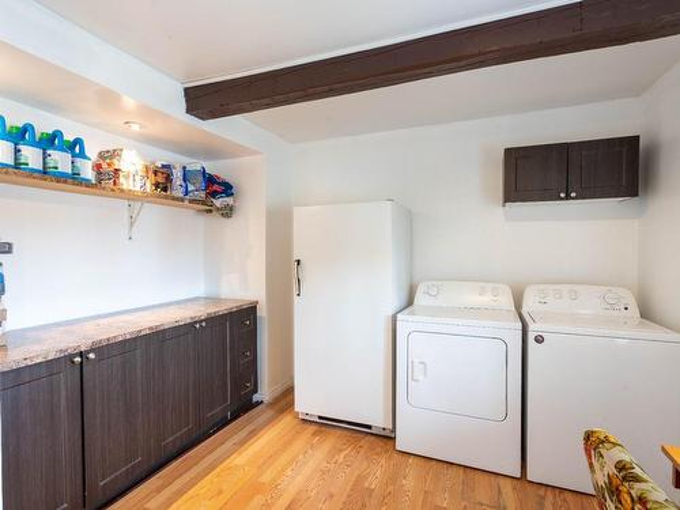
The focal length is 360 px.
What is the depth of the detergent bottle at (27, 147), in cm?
173.0
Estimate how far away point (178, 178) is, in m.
2.611
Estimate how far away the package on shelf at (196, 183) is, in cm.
269.7
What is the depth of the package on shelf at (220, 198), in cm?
289.8
